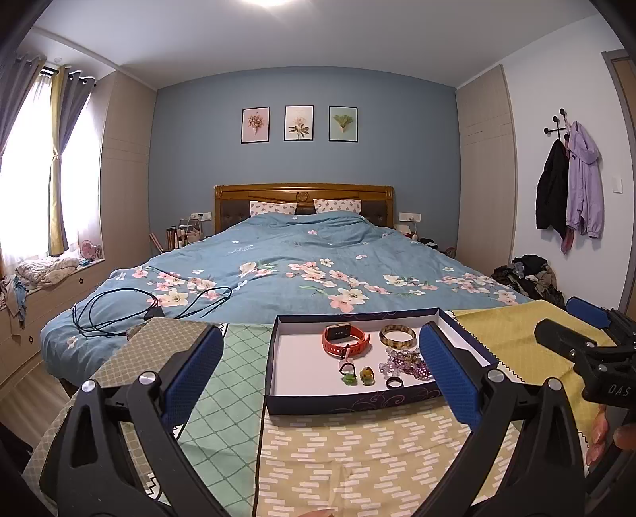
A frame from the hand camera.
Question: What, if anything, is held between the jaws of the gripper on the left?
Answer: The left gripper's jaws are open and hold nothing.

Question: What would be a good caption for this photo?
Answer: Robot grippers reach towards a tray of jewellery and accessories in a bedroom.

Question: Could you figure out which of the point at (401, 152) and the point at (403, 413) is farther away?
Answer: the point at (401, 152)

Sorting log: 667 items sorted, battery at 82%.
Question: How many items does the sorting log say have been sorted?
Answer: The log says 667 items have been sorted.

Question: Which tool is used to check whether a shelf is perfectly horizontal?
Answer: A spirit level is used to check that a shelf is horizontal.

Question: How far does the camera sit from the point at (417, 121)?
Answer: 2.26m

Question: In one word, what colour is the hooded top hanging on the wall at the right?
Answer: Purple

Question: So how far away from us is the bed at (302, 255) in this picture?
Answer: 1.09m

